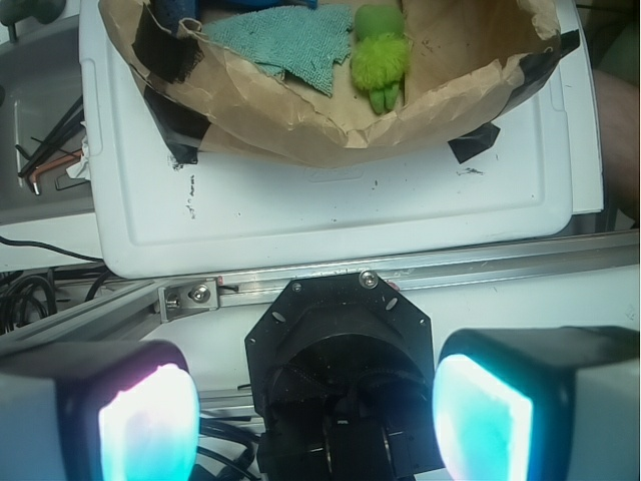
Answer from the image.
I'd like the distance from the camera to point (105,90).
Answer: 25 centimetres.
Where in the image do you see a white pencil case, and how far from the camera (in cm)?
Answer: White pencil case not visible.
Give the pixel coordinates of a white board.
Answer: (350,205)
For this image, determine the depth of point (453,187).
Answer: 25 centimetres.
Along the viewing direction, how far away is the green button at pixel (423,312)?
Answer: Green button not found.
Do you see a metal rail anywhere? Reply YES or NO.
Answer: YES.
